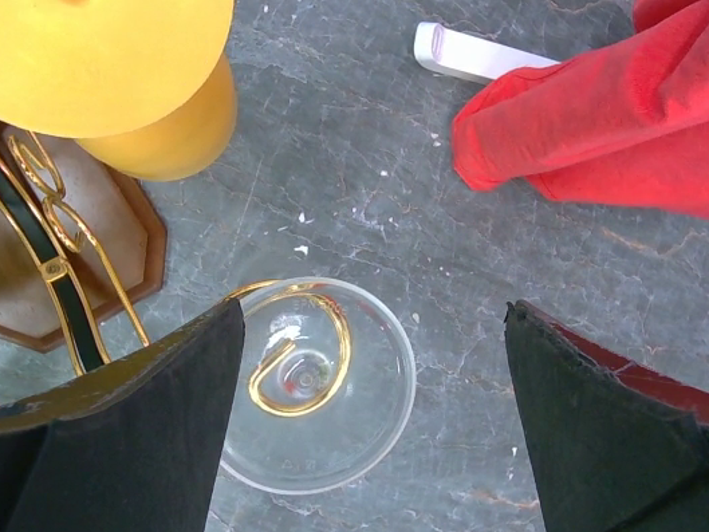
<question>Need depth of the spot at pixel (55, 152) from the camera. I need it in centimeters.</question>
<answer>36 cm</answer>
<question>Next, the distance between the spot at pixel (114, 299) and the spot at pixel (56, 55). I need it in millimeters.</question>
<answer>278 mm</answer>
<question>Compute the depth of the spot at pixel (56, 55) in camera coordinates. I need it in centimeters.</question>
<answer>13 cm</answer>
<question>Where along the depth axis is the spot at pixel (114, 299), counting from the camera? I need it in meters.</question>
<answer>0.38 m</answer>
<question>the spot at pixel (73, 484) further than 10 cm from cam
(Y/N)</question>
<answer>N</answer>
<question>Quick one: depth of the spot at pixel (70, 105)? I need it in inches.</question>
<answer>5 in</answer>
